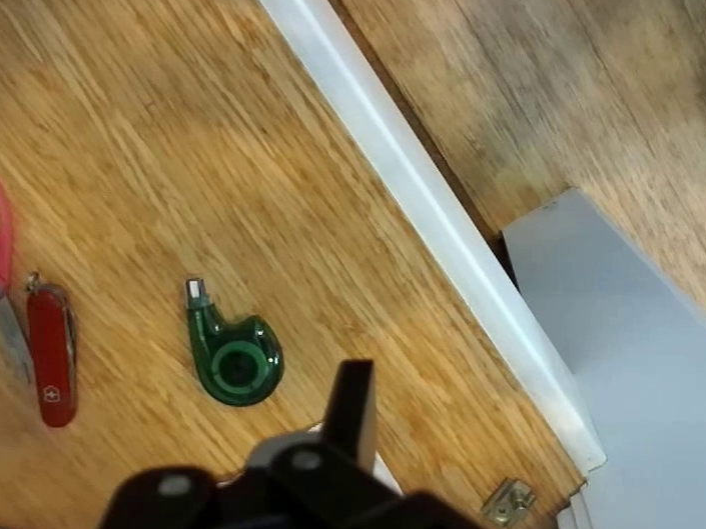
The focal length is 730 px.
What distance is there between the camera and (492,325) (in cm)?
44.0

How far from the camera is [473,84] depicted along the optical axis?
1.100 m

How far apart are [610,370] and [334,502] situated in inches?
19.75

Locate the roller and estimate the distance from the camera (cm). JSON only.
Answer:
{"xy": [239, 367], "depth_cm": 44.2}

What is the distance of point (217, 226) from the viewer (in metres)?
0.439

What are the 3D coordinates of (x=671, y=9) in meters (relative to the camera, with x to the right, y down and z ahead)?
(0.457, -0.367, 1.032)

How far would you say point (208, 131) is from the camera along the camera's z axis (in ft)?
1.390

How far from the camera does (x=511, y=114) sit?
110.4 centimetres

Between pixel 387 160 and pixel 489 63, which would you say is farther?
pixel 489 63

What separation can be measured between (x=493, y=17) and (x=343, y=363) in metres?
1.013

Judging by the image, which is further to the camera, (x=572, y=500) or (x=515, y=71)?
(x=515, y=71)

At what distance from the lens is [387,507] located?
96 millimetres

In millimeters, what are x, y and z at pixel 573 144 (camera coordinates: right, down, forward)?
(337, -184, 1104)

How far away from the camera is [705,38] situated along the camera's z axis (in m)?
1.036

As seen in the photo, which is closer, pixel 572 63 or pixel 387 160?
pixel 387 160

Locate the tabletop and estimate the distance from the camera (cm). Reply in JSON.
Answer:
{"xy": [140, 183], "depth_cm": 43.6}

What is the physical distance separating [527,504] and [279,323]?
199 millimetres

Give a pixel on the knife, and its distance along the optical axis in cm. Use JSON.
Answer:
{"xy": [52, 358], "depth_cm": 45.6}

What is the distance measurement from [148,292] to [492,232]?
0.783 metres

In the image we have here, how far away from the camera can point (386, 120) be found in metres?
0.424
